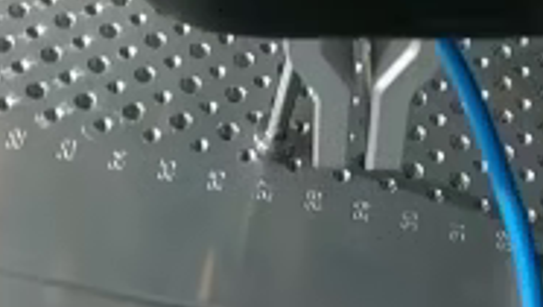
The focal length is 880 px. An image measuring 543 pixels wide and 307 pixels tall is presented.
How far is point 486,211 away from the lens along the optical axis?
36.7 centimetres

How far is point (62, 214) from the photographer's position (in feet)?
1.102

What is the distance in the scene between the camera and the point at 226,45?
0.396m

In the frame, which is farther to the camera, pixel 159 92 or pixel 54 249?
pixel 159 92

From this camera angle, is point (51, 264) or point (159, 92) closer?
point (51, 264)

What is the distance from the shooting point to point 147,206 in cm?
34.4

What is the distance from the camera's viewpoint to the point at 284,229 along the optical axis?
34.8 cm

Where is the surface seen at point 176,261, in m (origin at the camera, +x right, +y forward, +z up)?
(-0.035, 0.332, -0.040)

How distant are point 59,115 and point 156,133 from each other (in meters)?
0.039

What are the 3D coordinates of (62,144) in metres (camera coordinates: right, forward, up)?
(-0.083, 0.354, 0.004)

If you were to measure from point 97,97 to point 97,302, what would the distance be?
0.298 ft

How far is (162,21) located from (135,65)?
28 mm

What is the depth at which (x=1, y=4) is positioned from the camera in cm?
38.8

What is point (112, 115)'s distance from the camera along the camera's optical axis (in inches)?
14.37

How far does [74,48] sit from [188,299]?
0.126 meters

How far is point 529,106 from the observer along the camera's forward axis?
1.324ft

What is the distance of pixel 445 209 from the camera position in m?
0.365

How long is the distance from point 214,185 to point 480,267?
0.361 ft

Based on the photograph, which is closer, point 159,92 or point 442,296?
point 442,296

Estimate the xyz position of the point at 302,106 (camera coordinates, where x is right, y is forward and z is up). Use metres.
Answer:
(0.013, 0.382, 0.020)

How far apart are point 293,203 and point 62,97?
0.341 ft
